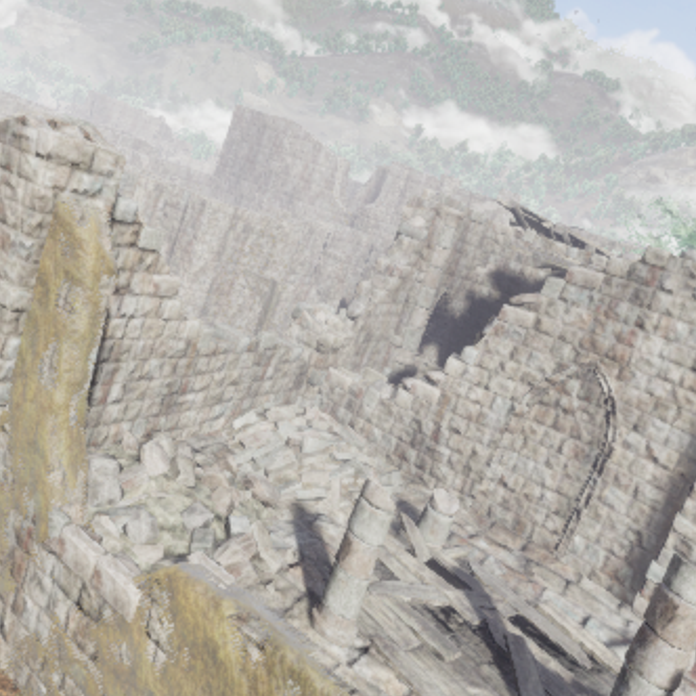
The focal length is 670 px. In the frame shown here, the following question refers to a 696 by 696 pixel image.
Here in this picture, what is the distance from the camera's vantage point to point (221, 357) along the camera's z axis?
14419 millimetres

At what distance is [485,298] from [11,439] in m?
19.9

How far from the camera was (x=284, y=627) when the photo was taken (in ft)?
25.6

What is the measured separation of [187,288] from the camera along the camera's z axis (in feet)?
85.6

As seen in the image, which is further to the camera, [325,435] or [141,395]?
[325,435]

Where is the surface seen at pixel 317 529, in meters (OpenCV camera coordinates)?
(-0.64, 3.26, 13.18)

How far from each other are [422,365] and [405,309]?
433cm

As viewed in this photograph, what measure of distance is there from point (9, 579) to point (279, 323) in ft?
76.9

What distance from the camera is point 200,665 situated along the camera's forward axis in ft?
25.7

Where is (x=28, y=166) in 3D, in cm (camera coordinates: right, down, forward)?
(-446, -253, 871)

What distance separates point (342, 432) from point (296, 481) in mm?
2300

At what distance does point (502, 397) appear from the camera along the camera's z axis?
16.1 m

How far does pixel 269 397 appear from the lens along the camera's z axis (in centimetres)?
1698

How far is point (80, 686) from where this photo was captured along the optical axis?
8877mm

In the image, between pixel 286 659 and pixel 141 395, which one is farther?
pixel 141 395

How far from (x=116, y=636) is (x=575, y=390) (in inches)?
428

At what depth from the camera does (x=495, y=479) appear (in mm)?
16285

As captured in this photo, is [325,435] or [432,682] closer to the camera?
[432,682]

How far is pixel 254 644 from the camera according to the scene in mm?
7464

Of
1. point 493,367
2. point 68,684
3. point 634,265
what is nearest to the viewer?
point 68,684

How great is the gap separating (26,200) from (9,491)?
4.16m

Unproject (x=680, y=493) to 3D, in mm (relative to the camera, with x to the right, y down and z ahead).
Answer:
(6502, 2724, 14604)

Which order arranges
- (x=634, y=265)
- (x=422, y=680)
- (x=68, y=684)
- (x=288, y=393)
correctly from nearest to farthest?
1. (x=68, y=684)
2. (x=422, y=680)
3. (x=634, y=265)
4. (x=288, y=393)
